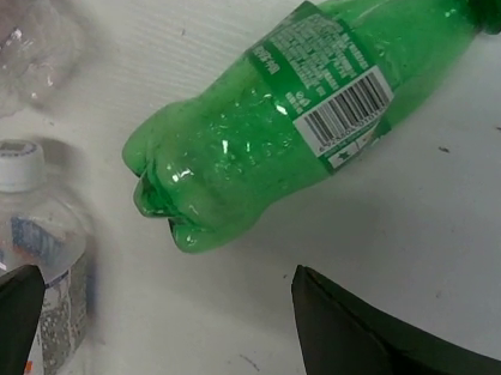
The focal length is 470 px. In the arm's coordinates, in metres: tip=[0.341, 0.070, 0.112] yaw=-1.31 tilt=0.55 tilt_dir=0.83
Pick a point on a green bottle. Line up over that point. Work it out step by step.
Green bottle: at (350, 64)
Where the gripper would land: (203, 226)
Error right in the picture ≈ 0.045 m
Error up in the picture ≈ 0.061 m
Picture right, in the arm's axes = (cos(yaw), sin(yaw)) = (cos(-1.31), sin(-1.31)) = (0.258, -0.966)
Picture up, in the arm's axes = (-sin(yaw), cos(yaw)) = (0.966, 0.258)
Move = error right × picture right + error up × picture up = 0.045 × (0.258, -0.966) + 0.061 × (0.966, 0.258) = (0.071, -0.028) m
Goal = tip + move = (0.341, 0.070) + (0.071, -0.028) = (0.412, 0.042) m
Distance to move = √(0.071² + (-0.028)²) = 0.076 m
Lined up before moving (within 0.02 m)? 0.076 ≥ 0.02, so no
